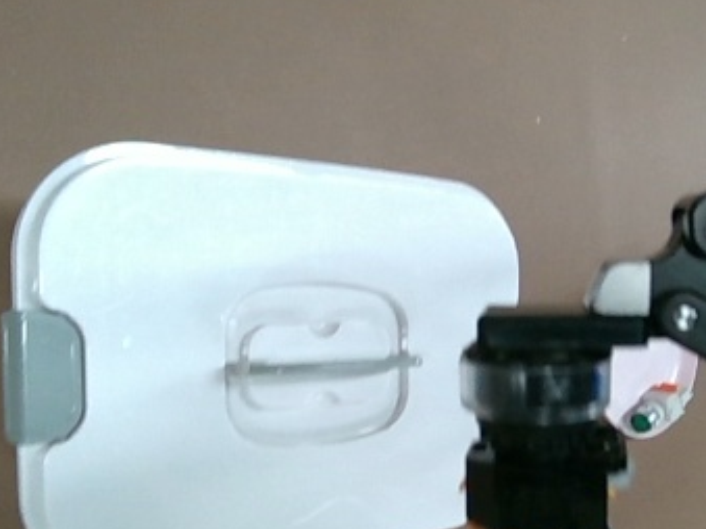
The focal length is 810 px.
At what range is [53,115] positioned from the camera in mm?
571

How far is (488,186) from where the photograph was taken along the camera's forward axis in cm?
76.3

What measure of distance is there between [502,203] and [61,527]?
500mm

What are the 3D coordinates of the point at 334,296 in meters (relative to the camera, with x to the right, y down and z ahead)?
(-0.010, 0.020, 0.498)

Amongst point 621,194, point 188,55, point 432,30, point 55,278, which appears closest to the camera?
point 55,278

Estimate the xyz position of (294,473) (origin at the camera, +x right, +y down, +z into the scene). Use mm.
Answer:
(-34, 125, 479)

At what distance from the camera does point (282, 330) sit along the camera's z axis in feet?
1.57

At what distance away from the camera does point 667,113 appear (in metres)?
0.91

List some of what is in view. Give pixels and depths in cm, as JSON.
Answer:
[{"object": "box", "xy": [205, 469], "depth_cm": 45.1}]

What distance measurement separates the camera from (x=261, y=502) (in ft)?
1.53

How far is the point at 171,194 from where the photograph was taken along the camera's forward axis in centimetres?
45.0

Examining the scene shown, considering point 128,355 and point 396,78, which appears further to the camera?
point 396,78

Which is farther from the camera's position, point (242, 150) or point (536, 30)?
point (536, 30)

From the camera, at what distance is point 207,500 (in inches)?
17.75

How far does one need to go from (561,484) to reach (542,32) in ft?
2.28

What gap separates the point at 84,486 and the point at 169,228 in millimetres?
140

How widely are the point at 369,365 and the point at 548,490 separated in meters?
0.32

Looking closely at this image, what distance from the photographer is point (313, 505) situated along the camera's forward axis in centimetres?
48.5
